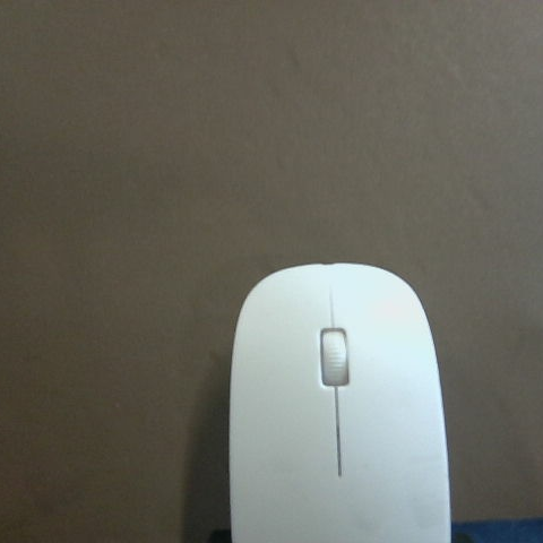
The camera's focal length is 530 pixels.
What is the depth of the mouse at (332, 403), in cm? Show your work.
Real size: about 4.7 cm
Edge pixels: (230, 403), (441, 403)
Size in the image = 441 - 230 = 211 px
Distance = focal length * real size / size in the image = 530 * 4.7 / 211 = 11.8 cm
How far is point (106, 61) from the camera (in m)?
0.194
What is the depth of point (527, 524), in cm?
17.8
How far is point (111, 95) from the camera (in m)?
0.193
